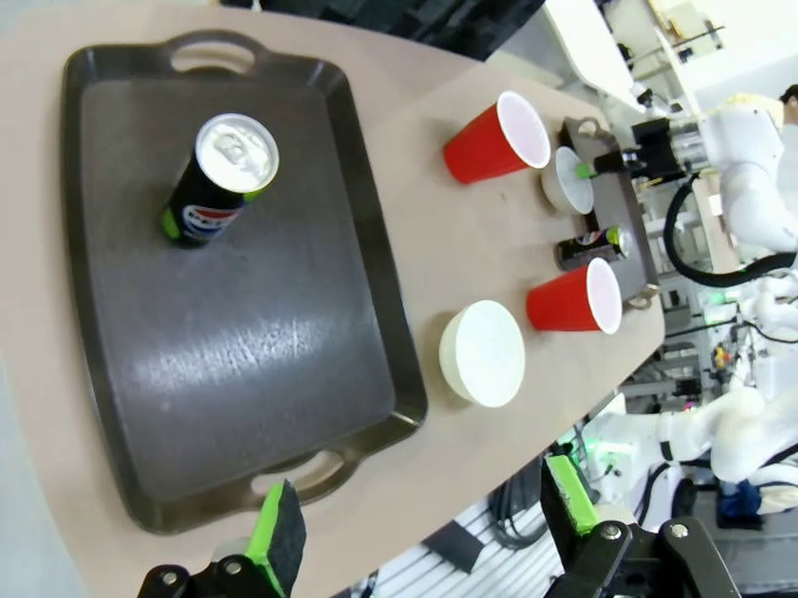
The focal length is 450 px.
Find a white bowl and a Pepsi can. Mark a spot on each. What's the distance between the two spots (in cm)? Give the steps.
White bowl: pixel (480, 354), depth ≈ 46.2 cm
Pepsi can: pixel (233, 161), depth ≈ 24.2 cm
Offset across the image ≈ 22.5 cm
Depth offset = 46.2 − 24.2 = 22.0 cm
Straight-line distance = √(offset across the image² + depth offset²) = √(22.5² + 22.0²) = 31.5 cm
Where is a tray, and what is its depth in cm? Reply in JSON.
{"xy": [245, 354], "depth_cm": 34.6}
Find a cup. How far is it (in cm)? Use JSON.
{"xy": [505, 140], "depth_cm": 46.0}
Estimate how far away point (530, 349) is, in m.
0.595
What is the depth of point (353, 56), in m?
0.476
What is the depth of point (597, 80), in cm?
106.5
